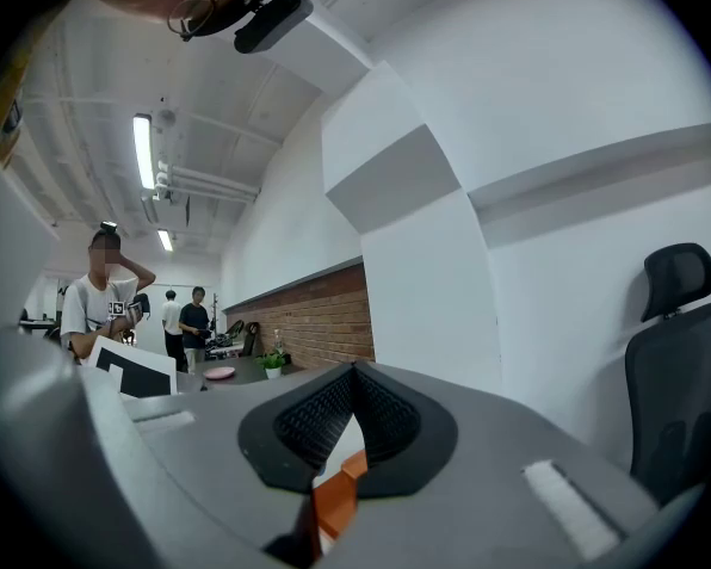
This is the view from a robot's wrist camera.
Q1. What distance separates the point at (327, 205) from the camera? I need it in centimetres.
A1. around 95.6 centimeters

Q2. Give me the range from the camera to the point at (307, 117). I need it in centimetres.
A2. around 126.3 centimeters

Q3. Could you work out the distance between the point at (412, 332) and the point at (327, 205)? I need it in centimetres.
A3. around 79.9 centimeters

Q4. Which is farther out, the point at (412, 332) or the point at (321, 243)?
A4. the point at (321, 243)

